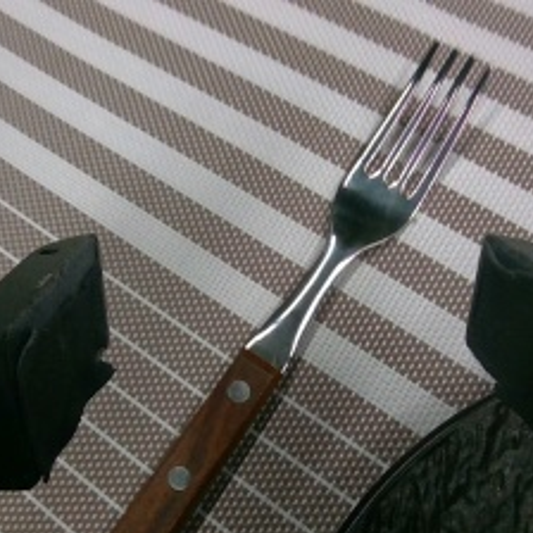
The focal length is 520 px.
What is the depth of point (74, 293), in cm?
9.2
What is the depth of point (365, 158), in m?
0.16
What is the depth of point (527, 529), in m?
0.12
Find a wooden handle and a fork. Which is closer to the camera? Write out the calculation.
Wooden handle: at (165, 500), depth ≈ 13.3 cm
Fork: at (391, 177), depth ≈ 16.1 cm
Depths: 13.3 < 16.1
Answer: wooden handle
